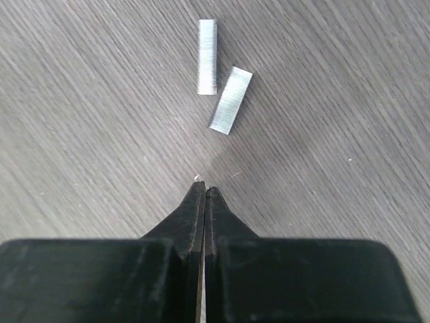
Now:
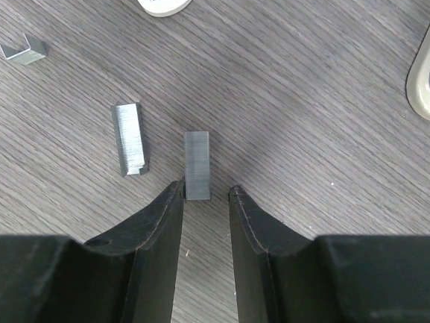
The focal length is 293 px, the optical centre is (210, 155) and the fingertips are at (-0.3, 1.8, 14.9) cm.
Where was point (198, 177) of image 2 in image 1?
[229, 112]
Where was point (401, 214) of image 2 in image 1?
[405, 210]
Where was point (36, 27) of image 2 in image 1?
out of view
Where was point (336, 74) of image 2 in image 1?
[395, 54]
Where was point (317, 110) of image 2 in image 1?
[362, 85]
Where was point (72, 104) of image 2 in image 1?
[138, 9]
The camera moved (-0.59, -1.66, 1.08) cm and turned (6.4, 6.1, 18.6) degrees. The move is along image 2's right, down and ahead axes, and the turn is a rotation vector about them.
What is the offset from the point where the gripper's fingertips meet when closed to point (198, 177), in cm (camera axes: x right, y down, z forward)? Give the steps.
Match in image 1: (229, 112)
Lens distortion: small
Corrected for the turn = (229, 112) rotated by (-6.4, -6.1, -18.6) degrees = (189, 146)
Shift in y = 146 − 177 = -31 px
Pixels from centre = 146 − 155 = -9 px
Depth = (focal length × move down − pixels from centre × move ahead) ÷ shift = (293 × (-1.66) − (-9) × 1.08) ÷ (-31) = (-486.38 − (-9.72)) ÷ (-31) = -476.66 ÷ (-31) = 15.4 cm
Right of the camera = (x − centre x) × depth ÷ focal length = (198 − 210) × 15.4 ÷ 293 = -0.6 cm
Down from the camera = (y − centre y) × depth ÷ focal length = (177 − 155) × 15.4 ÷ 293 = 1.2 cm
Offset = (right, down, depth) − fingertips = (-0.6, 1.2, 15.4) − (-0.3, 1.8, 14.9) = (-0.3, -0.6, 0.5) cm
Would closing now pinch that exact spot? maybe
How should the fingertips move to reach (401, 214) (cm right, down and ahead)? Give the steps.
Match in image 1: (405, 210)
Lens distortion: small
Corrected for the turn = (405, 210) rotated by (-6.4, -6.1, -18.6) degrees = (378, 182)
Shift in y = 182 − 214 = -32 px
Pixels from centre = 182 − 155 = 27 px
Depth = (focal length × move down − pixels from centre × move ahead) ÷ shift = (293 × (-1.66) − 27 × 1.08) ÷ (-32) = (-486.38 − 29.16) ÷ (-32) = -515.54 ÷ (-32) = 16.1 cm
Right of the camera = (x − centre x) × depth ÷ focal length = (401 − 210) × 16.1 ÷ 293 = 10.5 cm
Down from the camera = (y − centre y) × depth ÷ focal length = (214 − 155) × 16.1 ÷ 293 = 3.2 cm
Offset = (right, down, depth) − fingertips = (10.5, 3.2, 16.1) − (-0.3, 1.8, 14.9) = (10.8, 1.4, 1.2) cm
Would closing now pinch that exact spot? no
